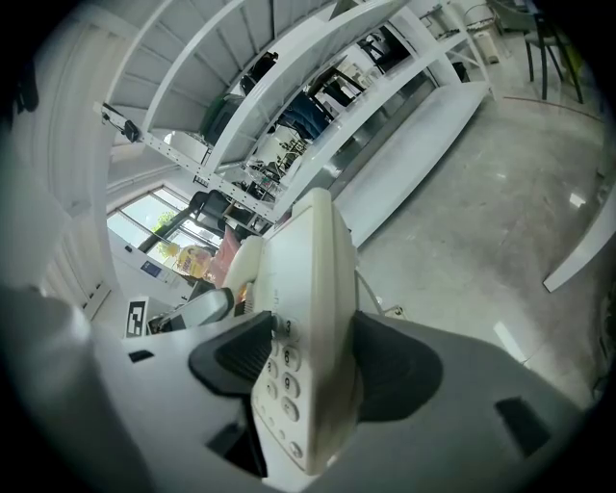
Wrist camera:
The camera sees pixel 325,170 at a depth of 55.2in.
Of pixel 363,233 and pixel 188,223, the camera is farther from pixel 188,223.
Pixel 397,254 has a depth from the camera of 30.6in.
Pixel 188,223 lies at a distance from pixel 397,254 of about 247.2in.
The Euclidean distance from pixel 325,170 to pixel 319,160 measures 36.4in.
